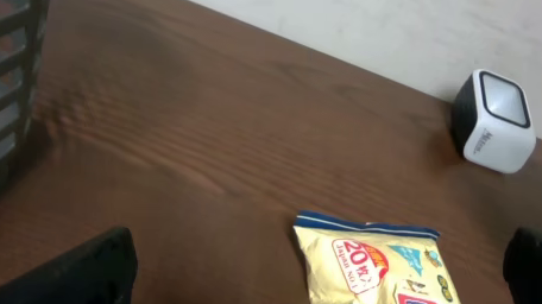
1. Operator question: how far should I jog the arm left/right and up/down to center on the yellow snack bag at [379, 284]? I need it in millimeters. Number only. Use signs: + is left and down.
(-43, 139)
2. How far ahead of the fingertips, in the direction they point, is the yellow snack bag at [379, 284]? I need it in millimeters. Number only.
107
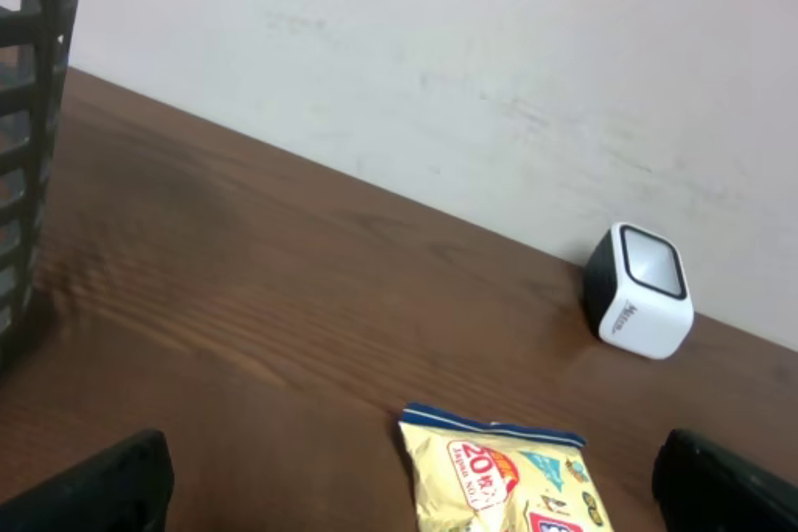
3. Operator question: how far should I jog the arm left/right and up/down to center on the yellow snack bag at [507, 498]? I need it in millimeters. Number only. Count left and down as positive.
(-53, 142)
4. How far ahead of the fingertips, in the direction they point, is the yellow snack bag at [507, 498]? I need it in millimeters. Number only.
112
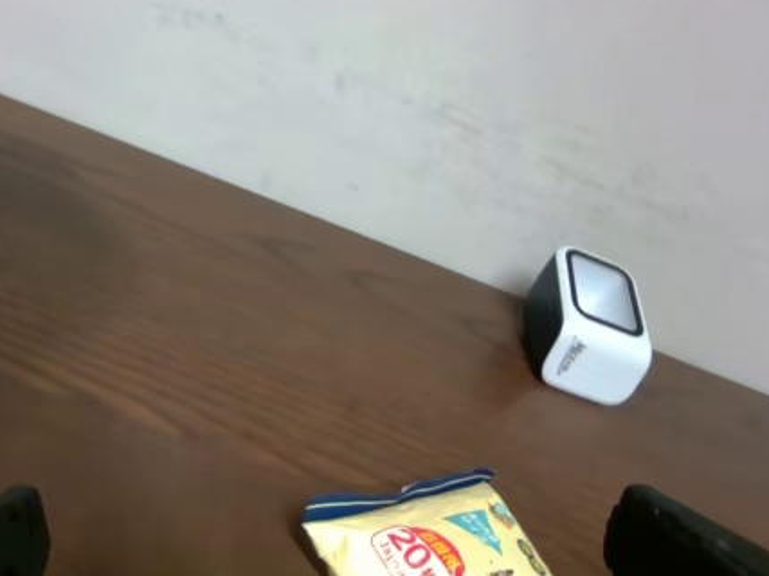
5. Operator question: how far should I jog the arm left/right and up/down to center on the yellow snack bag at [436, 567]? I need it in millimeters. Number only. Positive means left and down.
(-53, 142)
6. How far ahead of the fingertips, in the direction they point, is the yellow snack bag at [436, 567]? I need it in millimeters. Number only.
111
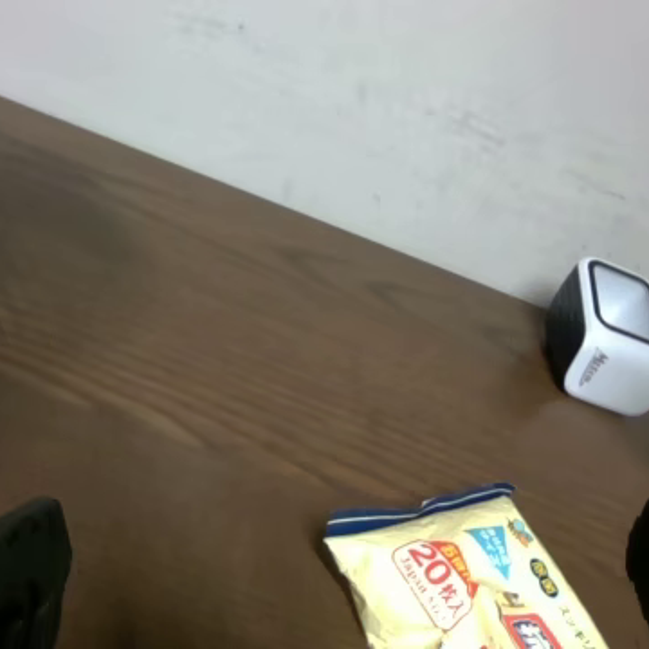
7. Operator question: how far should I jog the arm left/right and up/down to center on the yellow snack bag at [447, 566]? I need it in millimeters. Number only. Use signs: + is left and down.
(-49, 140)
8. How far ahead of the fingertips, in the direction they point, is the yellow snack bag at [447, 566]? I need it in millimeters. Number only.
116
